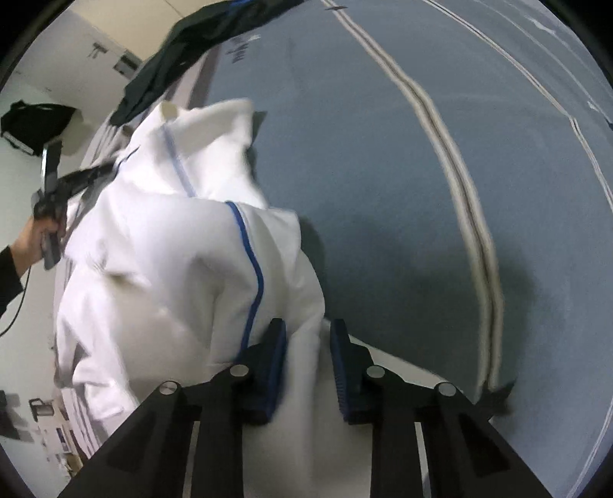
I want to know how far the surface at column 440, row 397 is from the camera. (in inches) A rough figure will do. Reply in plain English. 2 inches.
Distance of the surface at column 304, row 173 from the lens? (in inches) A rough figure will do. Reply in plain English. It's roughly 6 inches from the lens.
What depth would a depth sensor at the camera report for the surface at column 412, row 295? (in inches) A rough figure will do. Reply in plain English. Depth: 5 inches.
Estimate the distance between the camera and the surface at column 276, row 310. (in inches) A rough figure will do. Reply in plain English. About 5 inches from the camera.
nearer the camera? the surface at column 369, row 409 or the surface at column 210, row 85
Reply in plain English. Looks like the surface at column 369, row 409.
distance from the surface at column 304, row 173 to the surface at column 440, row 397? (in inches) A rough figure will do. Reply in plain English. Around 6 inches, point to point.
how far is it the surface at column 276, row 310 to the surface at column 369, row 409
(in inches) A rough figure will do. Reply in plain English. Straight line: 3 inches.
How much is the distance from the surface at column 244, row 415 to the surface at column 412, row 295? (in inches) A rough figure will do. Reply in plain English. 4 inches or so.
